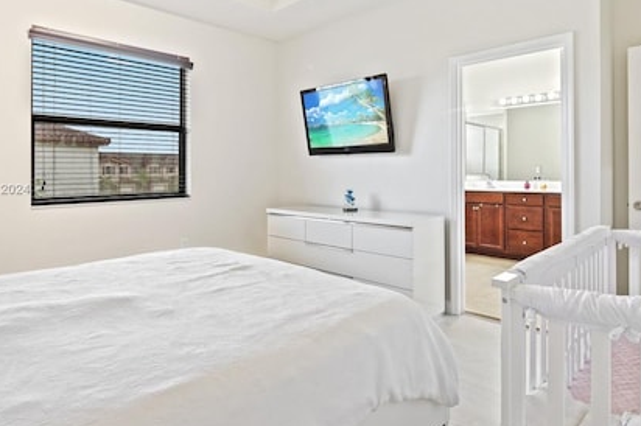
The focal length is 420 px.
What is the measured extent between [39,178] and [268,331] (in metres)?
2.95

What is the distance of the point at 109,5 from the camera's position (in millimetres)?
3530

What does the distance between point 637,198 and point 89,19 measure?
4.37m

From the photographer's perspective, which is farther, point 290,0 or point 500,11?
point 290,0

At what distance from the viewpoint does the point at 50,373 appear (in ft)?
3.62

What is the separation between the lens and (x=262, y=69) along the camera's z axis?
4.73 m

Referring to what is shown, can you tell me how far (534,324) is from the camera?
49.8 inches

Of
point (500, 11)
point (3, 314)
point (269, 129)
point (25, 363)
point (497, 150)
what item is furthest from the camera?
point (497, 150)

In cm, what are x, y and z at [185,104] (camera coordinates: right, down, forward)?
(-132, -108, 414)

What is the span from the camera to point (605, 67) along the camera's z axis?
8.97 feet

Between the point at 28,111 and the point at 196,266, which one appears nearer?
the point at 196,266

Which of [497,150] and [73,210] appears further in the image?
[497,150]

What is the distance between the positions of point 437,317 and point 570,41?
2.22 m

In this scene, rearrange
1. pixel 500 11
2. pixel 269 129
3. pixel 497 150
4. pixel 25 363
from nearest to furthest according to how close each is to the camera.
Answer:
1. pixel 25 363
2. pixel 500 11
3. pixel 269 129
4. pixel 497 150

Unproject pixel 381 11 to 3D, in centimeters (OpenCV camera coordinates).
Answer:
(57, -187, 380)

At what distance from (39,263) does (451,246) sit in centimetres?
325

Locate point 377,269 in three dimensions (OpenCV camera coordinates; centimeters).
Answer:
(46, 45, 341)

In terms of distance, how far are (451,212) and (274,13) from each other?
2.48 m

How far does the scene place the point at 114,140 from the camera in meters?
3.77

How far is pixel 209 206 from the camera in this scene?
432 cm

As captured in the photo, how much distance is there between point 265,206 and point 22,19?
272 cm

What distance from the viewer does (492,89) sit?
18.7 ft

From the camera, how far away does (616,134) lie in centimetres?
300
